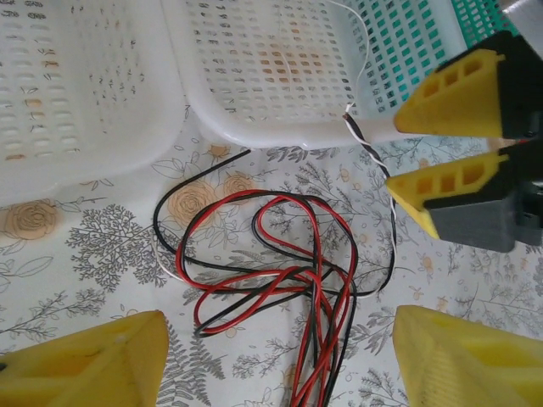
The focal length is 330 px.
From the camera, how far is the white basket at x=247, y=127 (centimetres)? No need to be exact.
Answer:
18
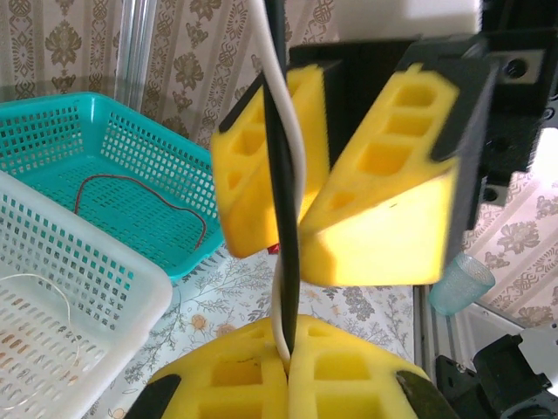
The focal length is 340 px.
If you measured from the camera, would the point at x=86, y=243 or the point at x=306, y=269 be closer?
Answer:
point at x=306, y=269
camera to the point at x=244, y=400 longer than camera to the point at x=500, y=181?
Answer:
no
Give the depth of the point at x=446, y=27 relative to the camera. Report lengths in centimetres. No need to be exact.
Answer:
12
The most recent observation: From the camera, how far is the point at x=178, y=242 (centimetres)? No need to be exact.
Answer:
51
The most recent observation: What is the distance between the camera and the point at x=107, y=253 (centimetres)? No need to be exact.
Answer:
33
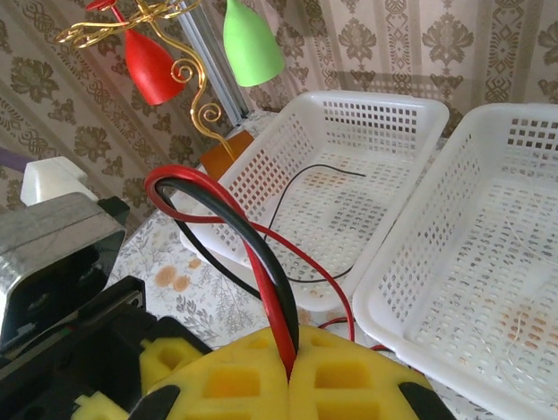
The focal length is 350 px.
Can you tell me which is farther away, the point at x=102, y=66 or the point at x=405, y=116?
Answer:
point at x=102, y=66
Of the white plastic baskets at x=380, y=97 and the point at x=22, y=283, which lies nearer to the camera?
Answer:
point at x=22, y=283
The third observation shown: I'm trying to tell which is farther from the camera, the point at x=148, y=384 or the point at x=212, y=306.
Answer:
point at x=212, y=306
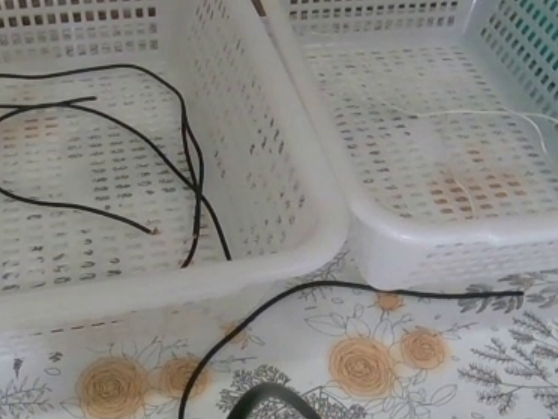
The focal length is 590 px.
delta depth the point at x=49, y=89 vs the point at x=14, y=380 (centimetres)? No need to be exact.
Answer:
17
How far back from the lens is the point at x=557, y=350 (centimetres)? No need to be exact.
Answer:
38
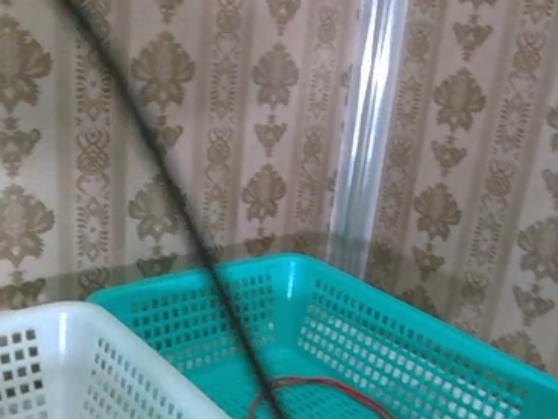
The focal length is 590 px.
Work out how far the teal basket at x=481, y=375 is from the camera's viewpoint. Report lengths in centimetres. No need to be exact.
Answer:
49
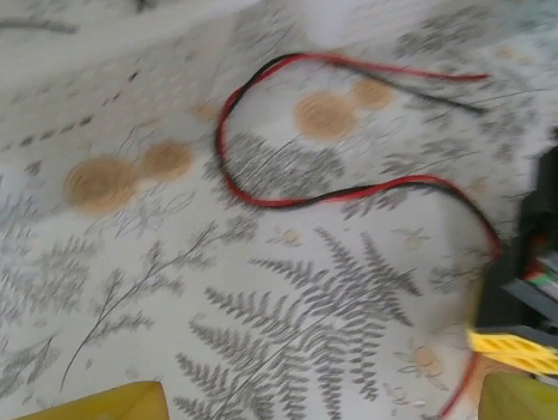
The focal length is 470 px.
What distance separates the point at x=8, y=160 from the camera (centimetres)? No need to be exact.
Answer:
27
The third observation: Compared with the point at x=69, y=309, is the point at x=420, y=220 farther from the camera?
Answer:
yes
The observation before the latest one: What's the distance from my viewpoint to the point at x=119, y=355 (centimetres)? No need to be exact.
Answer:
44
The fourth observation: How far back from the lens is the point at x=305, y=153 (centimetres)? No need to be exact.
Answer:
32
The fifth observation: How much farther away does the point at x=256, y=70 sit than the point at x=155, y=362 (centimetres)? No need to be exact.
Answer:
23
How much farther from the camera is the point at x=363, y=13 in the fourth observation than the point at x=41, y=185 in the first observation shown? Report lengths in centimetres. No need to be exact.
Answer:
43
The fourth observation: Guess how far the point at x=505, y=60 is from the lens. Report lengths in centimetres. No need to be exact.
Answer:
55
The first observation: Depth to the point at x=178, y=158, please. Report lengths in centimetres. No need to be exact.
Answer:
27
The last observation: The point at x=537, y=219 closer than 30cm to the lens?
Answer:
yes
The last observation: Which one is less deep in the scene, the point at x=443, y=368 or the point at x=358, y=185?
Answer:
point at x=443, y=368
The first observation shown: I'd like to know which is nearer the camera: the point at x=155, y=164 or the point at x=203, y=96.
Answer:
point at x=203, y=96
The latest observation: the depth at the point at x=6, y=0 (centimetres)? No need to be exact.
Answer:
34
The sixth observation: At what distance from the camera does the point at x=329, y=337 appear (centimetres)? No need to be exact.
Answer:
25
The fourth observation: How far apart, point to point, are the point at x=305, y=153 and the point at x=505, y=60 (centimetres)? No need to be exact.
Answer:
32
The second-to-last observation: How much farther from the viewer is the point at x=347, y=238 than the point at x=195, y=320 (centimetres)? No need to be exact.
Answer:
21
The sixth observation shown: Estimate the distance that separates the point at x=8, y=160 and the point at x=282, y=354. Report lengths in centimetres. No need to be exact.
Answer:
18
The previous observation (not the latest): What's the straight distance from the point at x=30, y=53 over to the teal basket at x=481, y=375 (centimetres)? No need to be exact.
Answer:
46
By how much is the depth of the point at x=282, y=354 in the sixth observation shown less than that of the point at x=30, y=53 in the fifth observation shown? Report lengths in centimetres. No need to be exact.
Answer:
24
